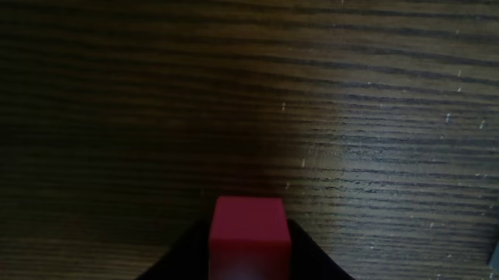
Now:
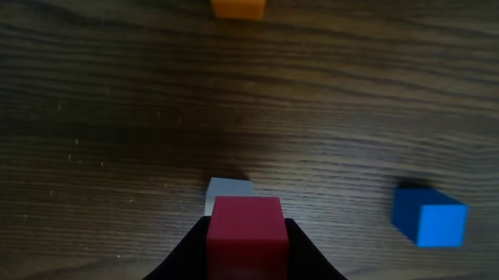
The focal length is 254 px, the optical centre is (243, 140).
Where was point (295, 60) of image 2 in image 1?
out of view
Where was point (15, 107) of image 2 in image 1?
[212, 108]
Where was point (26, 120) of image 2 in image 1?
[227, 130]
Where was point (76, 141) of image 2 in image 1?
[304, 160]
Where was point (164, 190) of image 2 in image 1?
[427, 233]
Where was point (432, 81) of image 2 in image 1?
out of view
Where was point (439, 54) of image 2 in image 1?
out of view
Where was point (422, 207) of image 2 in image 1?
out of view
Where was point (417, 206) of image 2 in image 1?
out of view
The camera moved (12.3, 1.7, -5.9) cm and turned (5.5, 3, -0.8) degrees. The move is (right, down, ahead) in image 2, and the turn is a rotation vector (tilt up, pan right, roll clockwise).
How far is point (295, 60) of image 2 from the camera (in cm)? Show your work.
Match in image 1: out of view, so can't triangulate
Depth ≈ 15.2 cm
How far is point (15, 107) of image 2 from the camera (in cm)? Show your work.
Match in image 1: (212, 108)
Lens distortion: small
Without the rotation = (212, 108) rotated by (-5.5, -3, 0.8) degrees = (199, 132)
Disparity in x = 199 − 15 = 184 px
Pixels from centre = 199 − 243 = -44 px
Depth = (focal length × move right − pixels from centre × move ahead) ÷ disparity = (254 × 12.3 − (-44) × (-5.9)) ÷ 184 = (3124.2 − 259.6) ÷ 184 = 2864.6 ÷ 184 = 15.6 cm
